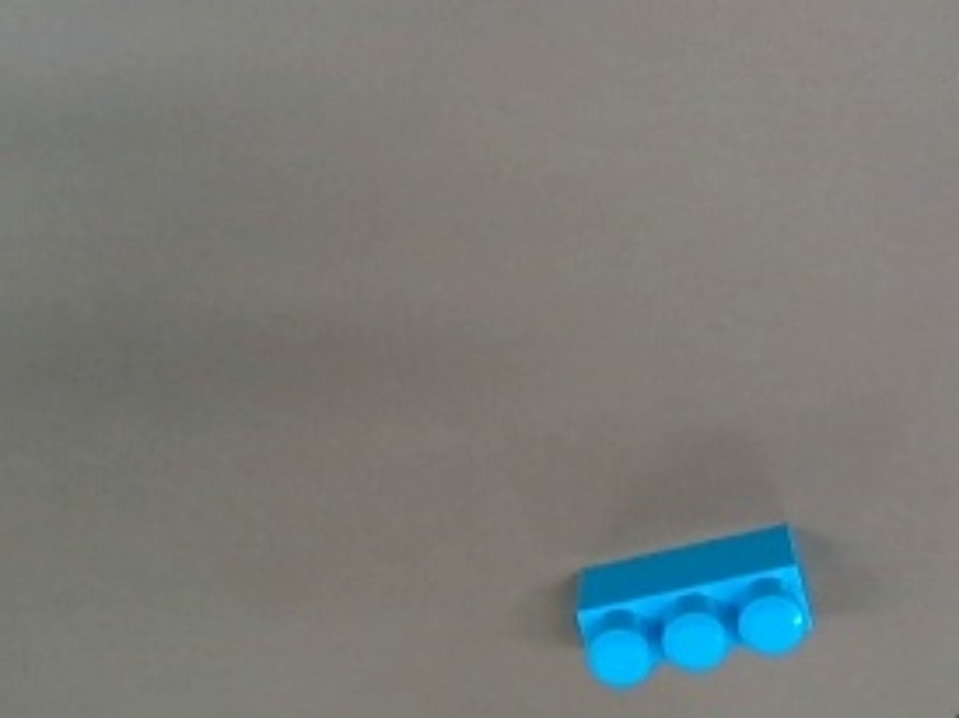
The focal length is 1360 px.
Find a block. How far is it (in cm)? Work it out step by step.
Location: (691, 604)
Endpoints: (583, 633), (802, 584)
Size in the image = sqrt((802 - 583)**2 + (633 - 584)**2) = 224 px
Real size ~ 9.2 cm
Distance from the camera = focal length * real size / size in the image = 1360 * 9.2 / 224 = 55.9 cm
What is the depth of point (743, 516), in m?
0.587
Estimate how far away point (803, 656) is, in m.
0.605
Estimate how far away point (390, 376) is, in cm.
57.0
